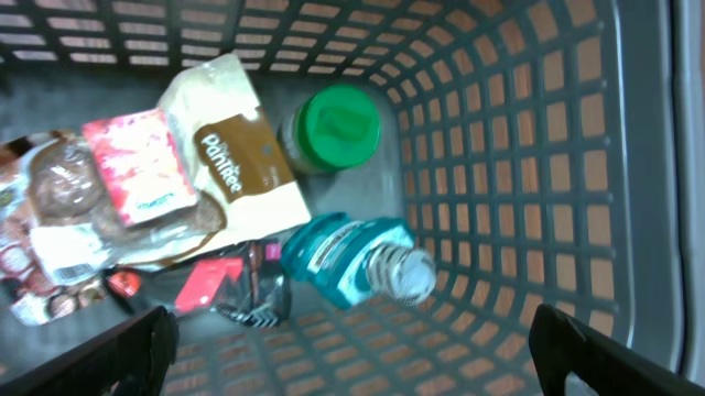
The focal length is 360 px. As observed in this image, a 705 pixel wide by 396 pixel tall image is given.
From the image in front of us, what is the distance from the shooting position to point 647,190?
0.208 m

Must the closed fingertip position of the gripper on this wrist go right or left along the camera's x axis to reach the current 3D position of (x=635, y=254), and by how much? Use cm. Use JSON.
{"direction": "right", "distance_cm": 17.3}

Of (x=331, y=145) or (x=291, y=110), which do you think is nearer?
(x=331, y=145)

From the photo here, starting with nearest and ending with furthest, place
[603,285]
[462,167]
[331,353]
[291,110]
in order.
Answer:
1. [603,285]
2. [331,353]
3. [462,167]
4. [291,110]

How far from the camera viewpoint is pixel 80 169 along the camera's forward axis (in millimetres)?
243

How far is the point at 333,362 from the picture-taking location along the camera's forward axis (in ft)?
0.893

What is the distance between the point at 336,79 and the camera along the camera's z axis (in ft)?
1.195

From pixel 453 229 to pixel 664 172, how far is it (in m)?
0.166

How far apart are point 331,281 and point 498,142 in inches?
6.81

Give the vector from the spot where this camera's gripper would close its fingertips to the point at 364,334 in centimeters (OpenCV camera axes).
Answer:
(1.0, 8.3, 21.0)

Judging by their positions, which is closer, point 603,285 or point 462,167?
point 603,285

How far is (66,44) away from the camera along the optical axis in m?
0.236

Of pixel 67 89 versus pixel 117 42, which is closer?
pixel 117 42

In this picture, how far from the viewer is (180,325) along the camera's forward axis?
306 mm

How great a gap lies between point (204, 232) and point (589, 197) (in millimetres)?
292

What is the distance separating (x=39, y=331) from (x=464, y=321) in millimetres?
337

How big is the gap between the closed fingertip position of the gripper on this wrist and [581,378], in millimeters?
54

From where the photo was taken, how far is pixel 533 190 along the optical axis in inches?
10.48

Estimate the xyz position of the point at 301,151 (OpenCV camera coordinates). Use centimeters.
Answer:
(-4.2, -3.8, 28.9)

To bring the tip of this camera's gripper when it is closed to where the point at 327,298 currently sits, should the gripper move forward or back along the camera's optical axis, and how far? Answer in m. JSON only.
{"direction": "forward", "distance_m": 0.150}

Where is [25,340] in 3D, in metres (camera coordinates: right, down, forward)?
(-0.251, 0.109, 0.272)

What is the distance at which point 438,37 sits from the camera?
289 mm

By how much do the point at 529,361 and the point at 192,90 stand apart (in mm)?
314

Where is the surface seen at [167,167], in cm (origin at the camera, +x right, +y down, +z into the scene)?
(-12.6, -2.1, 24.3)

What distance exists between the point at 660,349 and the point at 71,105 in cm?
43.3

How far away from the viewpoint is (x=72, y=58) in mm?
253

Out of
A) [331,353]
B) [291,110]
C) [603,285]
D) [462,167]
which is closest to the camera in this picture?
[603,285]
